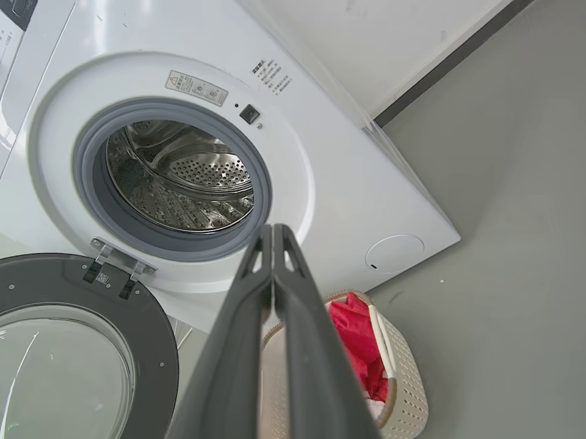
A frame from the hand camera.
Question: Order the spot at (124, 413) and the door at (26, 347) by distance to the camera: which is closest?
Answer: door at (26, 347)

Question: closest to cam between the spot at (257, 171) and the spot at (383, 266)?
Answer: spot at (257, 171)

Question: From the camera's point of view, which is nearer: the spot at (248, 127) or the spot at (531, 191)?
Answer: spot at (248, 127)

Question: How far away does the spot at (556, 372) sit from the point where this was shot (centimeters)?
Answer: 42.3

